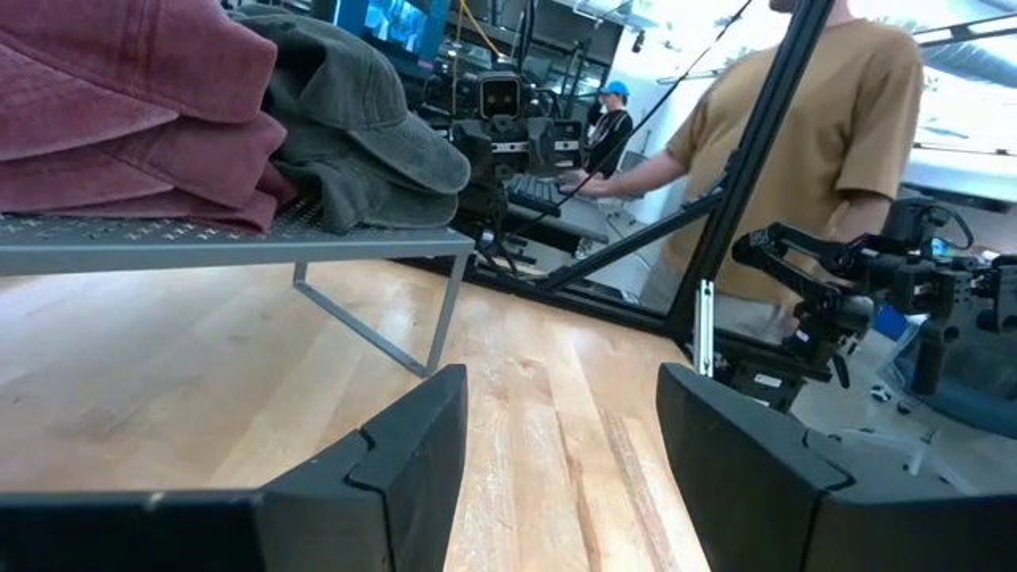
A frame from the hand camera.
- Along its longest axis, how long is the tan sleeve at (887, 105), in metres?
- Roughly 0.202 m
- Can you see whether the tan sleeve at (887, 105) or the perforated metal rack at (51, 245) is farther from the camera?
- The tan sleeve
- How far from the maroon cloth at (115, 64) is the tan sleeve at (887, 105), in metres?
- Roughly 0.936 m
